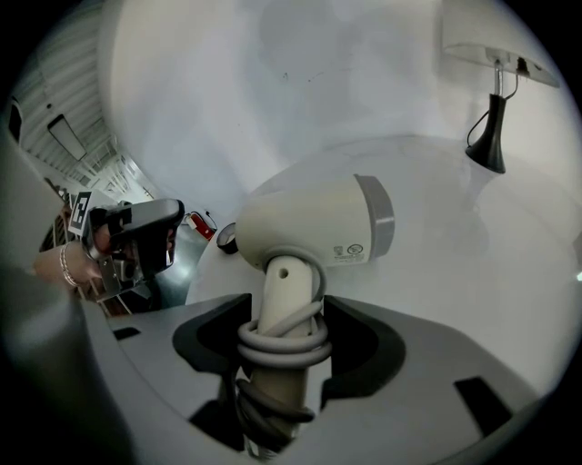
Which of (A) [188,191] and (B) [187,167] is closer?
(B) [187,167]

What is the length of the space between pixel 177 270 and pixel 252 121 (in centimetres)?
240.6

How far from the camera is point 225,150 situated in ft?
1.860

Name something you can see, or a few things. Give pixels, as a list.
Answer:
- grey cord (285, 350)

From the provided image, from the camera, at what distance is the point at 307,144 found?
41.3 cm

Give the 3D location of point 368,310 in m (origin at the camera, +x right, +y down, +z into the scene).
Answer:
(0.042, 0.044, 0.061)

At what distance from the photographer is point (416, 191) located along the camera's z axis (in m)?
0.156

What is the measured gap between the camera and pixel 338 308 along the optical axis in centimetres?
6.9

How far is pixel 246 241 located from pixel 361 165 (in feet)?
0.840

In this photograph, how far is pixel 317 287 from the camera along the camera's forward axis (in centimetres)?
8.9

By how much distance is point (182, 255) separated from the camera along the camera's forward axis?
1.886 metres

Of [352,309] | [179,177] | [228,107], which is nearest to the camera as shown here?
[352,309]

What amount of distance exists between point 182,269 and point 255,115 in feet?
7.650

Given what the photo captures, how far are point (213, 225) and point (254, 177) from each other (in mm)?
1233

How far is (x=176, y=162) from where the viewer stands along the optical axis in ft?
2.710

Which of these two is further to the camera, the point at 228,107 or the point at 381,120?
the point at 228,107

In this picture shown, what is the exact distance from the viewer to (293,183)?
26.6 centimetres

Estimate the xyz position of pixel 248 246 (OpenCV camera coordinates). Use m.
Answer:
(-0.028, 0.012, 0.090)
